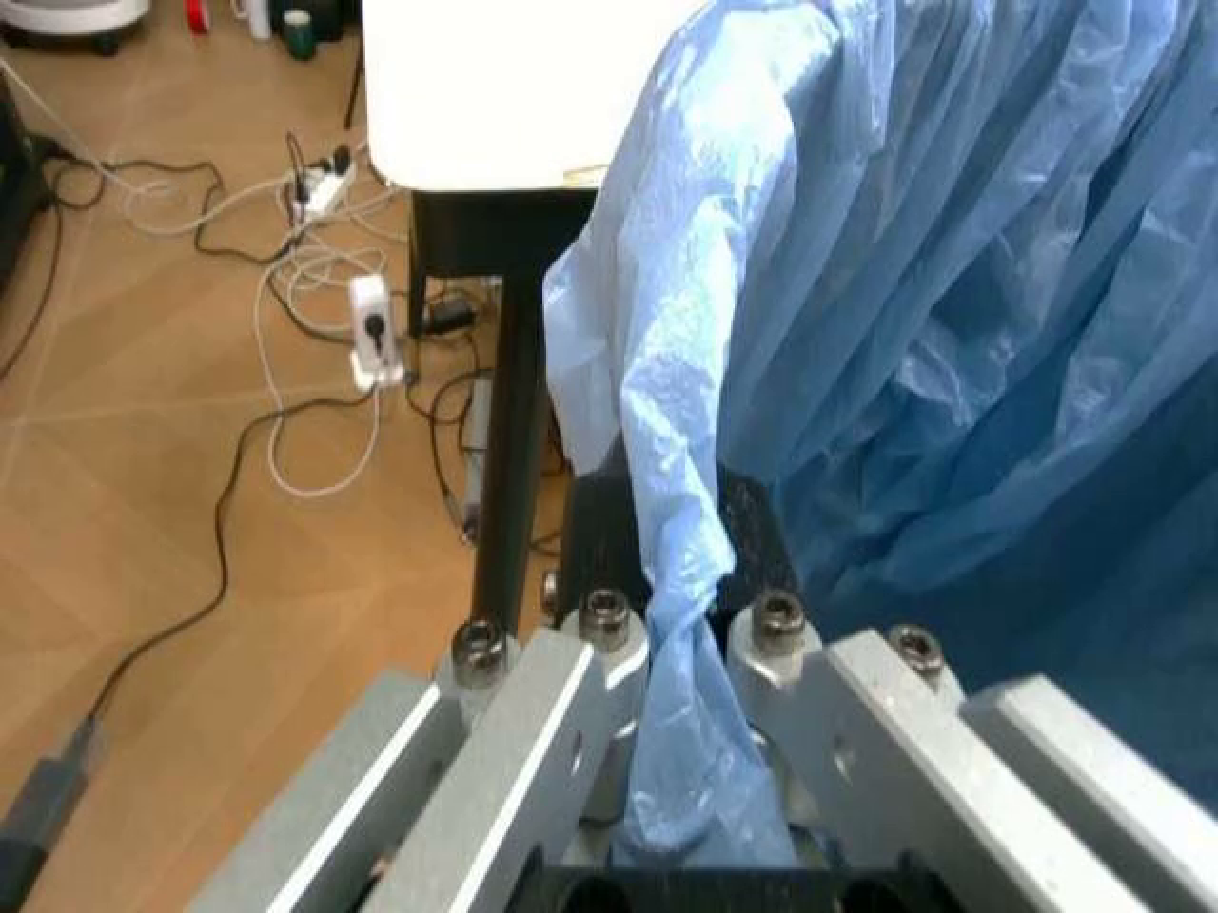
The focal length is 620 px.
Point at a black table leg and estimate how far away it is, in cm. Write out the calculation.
Location: (518, 394)
Opposite edges: (488, 450), (541, 455)
Apparent span = √((541 − 488)² + (455 − 450)²) = 53 px
Actual span ≈ 4.0 cm
Depth = focal length × actual span / apparent span = 620 × 4.0 / 53 = 46.8 cm
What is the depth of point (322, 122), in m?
1.77
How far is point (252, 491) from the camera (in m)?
1.07
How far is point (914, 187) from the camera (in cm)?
15.0
